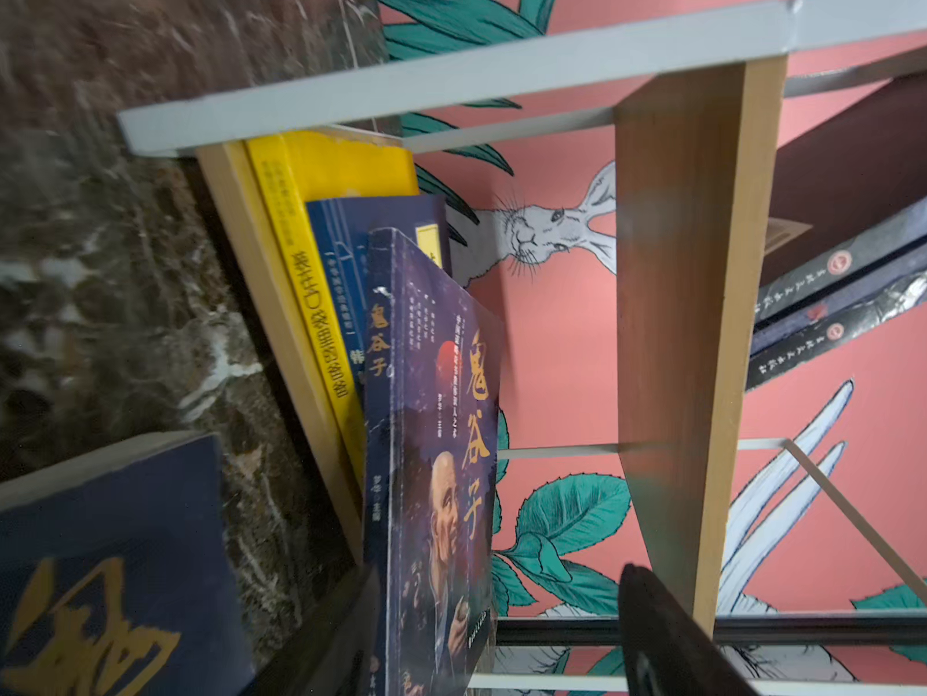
1. How far in the gripper's pointing direction does the yellow label at <432, 233> lie beyond the fingertips? Give it in millimetres. Just the number.
185
2. With depth held fixed, what translation aligns the gripper with the yellow label at <432, 233>? Give it in millimetres.
left: 41, then up: 44
3. Tell me whether the jaws would still fall short of the navy book at <436, 337> once pushed 60 millimeters along their axis. Reply YES or NO.
YES
